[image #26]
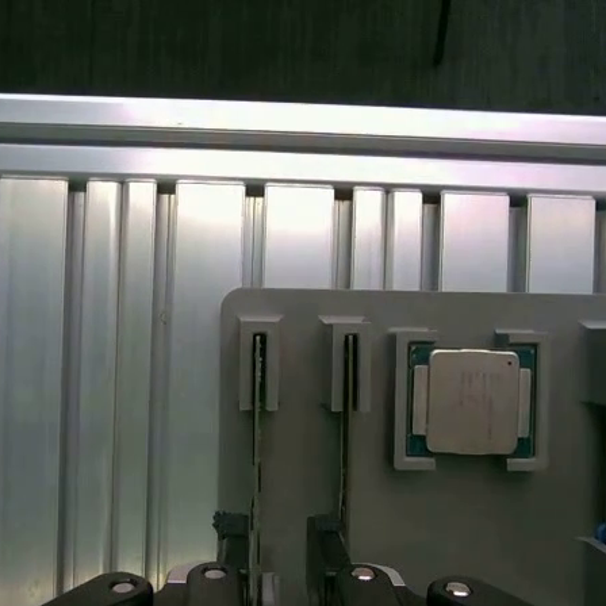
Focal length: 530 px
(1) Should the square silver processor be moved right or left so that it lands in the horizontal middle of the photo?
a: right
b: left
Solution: b
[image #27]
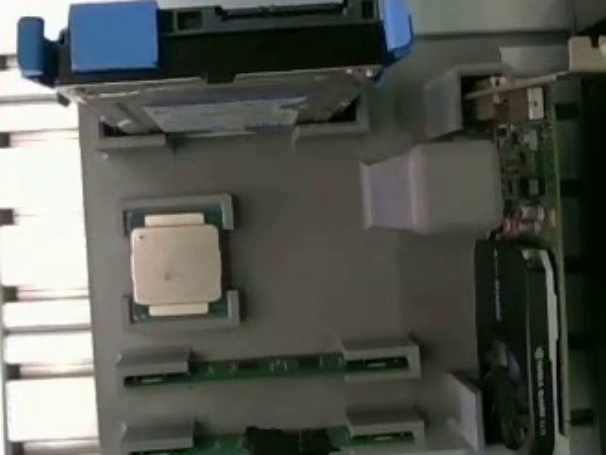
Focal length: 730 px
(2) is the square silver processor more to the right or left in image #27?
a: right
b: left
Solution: b
